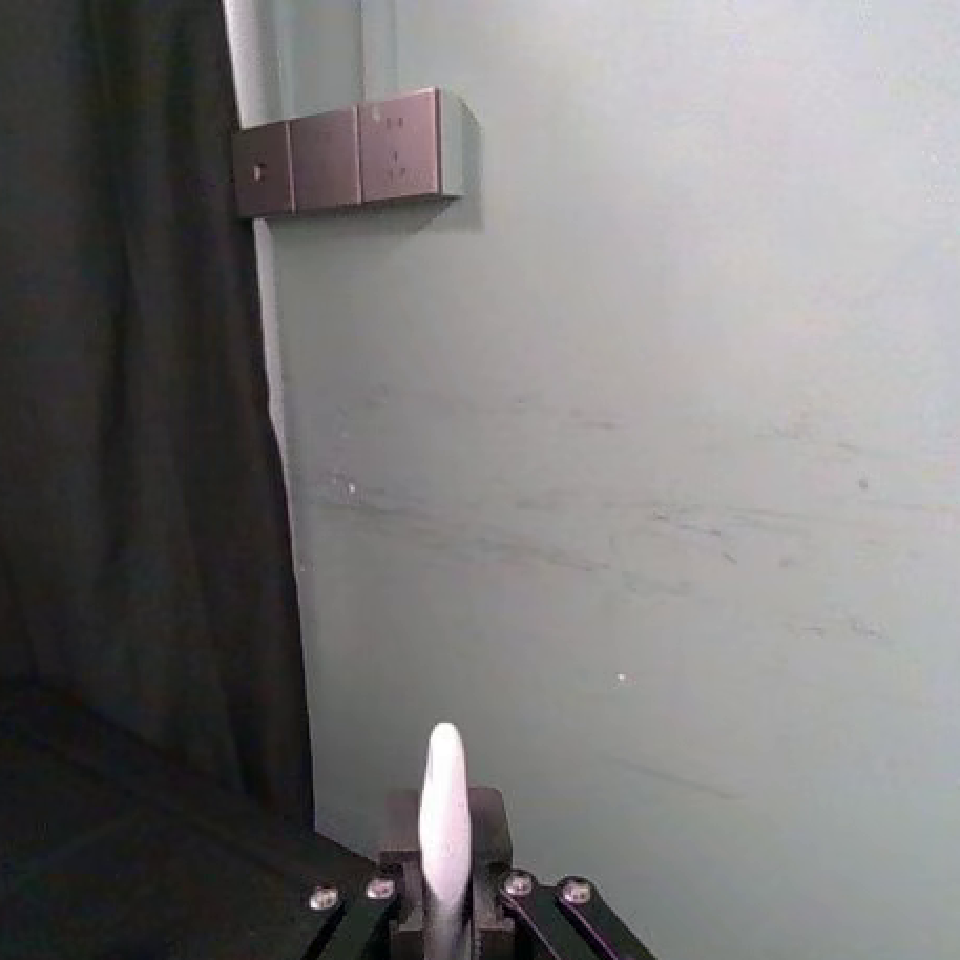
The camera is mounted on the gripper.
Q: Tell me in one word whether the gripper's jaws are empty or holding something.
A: Holding
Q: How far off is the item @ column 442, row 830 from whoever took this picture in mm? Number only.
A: 141
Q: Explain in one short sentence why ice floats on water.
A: Ice floats because it is less dense than liquid water.
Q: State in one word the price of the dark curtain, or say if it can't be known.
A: Unknown
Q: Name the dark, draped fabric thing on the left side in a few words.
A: A dark curtain
